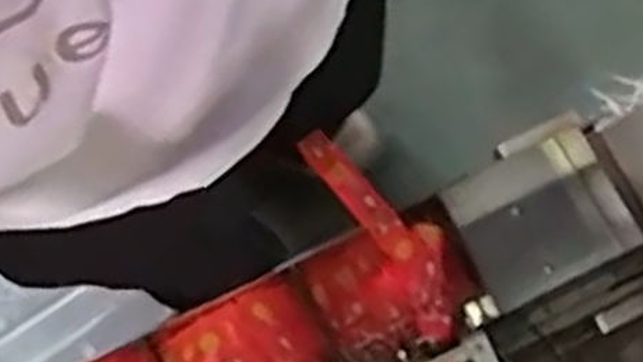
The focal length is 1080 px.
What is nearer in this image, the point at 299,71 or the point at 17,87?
the point at 17,87

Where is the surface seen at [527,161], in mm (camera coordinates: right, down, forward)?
(215, -21, 1119)

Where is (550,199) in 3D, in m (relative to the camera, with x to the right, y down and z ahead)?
(0.233, 0.018, 1.089)

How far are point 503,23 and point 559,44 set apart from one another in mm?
80

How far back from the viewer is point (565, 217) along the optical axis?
1074 millimetres

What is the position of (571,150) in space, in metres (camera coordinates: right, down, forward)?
(0.252, -0.031, 1.081)

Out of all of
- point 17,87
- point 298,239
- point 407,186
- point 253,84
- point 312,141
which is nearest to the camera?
point 17,87

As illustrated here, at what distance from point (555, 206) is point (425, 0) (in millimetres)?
476

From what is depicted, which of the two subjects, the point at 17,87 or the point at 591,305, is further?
the point at 591,305

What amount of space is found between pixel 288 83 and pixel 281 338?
0.455 meters

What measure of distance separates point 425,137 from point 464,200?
327 millimetres

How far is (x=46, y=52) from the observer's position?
12.94 inches

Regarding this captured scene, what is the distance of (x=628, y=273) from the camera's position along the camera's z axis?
3.413 ft

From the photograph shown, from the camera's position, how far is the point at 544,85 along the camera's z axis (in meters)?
1.438

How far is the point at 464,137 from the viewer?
1.425 meters

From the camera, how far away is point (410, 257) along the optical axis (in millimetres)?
1000

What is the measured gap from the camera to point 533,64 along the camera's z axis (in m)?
1.441

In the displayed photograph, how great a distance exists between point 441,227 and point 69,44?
694 mm

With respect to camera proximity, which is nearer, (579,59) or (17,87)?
(17,87)

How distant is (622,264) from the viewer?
1042 mm

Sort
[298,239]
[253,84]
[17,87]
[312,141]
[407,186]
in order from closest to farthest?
[17,87] → [253,84] → [312,141] → [298,239] → [407,186]

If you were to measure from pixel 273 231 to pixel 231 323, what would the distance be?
8.96 inches

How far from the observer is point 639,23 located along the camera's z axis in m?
1.420
